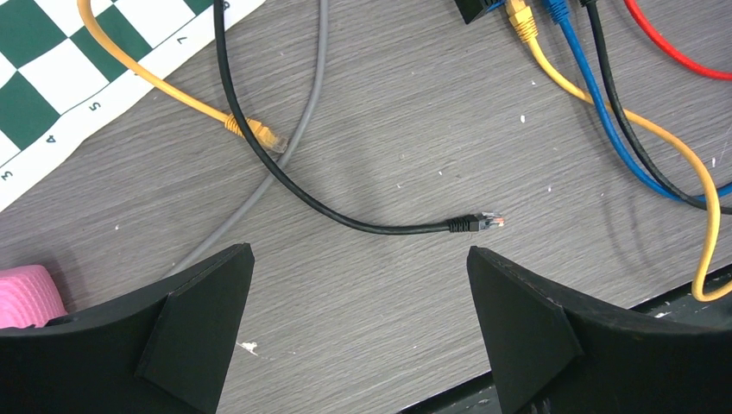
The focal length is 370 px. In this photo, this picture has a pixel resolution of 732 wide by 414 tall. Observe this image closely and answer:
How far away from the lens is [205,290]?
0.106 metres

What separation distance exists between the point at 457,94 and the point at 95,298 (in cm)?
30.4

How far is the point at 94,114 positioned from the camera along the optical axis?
9.81 inches

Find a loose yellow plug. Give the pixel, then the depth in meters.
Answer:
(259, 134), 0.258 meters

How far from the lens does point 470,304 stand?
0.999 feet

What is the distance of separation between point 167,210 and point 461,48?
248 mm

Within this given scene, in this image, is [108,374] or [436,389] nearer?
[108,374]

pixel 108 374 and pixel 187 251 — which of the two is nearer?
pixel 108 374

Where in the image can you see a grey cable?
[293,146]

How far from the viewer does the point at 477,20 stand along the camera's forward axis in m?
0.285

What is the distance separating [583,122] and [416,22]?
159mm

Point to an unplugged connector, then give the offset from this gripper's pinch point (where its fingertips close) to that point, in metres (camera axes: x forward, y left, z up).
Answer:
(484, 222), offset (0.137, -0.094, 0.007)

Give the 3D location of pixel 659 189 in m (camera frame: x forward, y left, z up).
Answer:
(0.308, -0.245, 0.016)

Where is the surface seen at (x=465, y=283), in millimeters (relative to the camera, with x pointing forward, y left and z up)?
(302, -81, -61)

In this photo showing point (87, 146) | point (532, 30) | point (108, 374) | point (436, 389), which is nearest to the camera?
point (108, 374)

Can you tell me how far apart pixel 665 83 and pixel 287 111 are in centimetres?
31.5

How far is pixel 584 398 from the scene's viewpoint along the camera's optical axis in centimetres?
7.2

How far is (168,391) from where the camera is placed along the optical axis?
0.286 ft

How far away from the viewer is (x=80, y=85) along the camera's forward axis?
0.247 meters

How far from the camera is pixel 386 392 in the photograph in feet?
0.986
